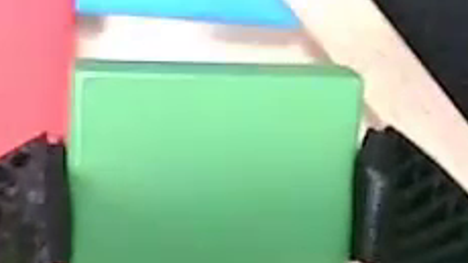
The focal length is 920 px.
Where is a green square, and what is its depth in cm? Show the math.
Pixel: (208, 168)
Edge pixels: (71, 201), (350, 206)
Size in the image = sqrt((350 - 71)^2 + (206 - 201)^2) = 279 px
Actual size ≈ 3.8 cm
Distance = focal length * actual size / size in the image = 920 * 3.8 / 279 = 12.5 cm
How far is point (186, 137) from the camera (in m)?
0.124
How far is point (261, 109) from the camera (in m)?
0.123
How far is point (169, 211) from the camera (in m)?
0.126
